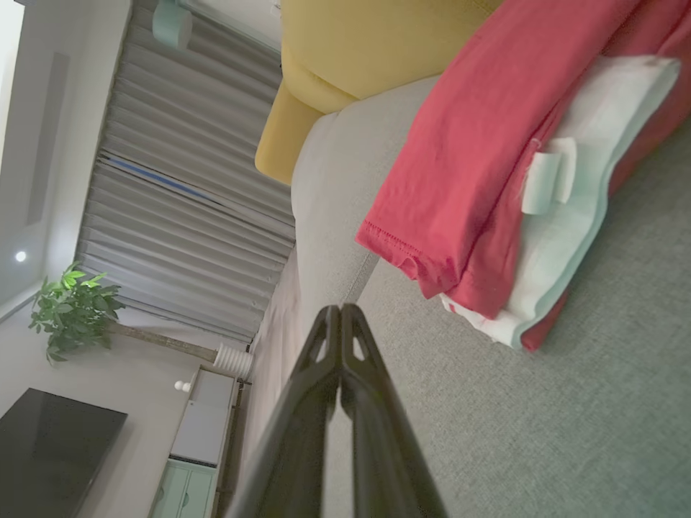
Comparing the garment at (494, 165) with point (166, 372), the nearer to the camera is the garment at (494, 165).
Comparing point (543, 28) with point (265, 240), the nearer to the camera is point (543, 28).
Comparing point (30, 381) with point (279, 210), the nearer to the camera is point (30, 381).
Comparing point (581, 193) with point (218, 176), the nearer to the camera is point (581, 193).
Going straight from the garment at (494, 165) to point (30, 381) covers 3.5 m.
The estimated distance from point (543, 28) to point (265, 240) is 3.8 m.
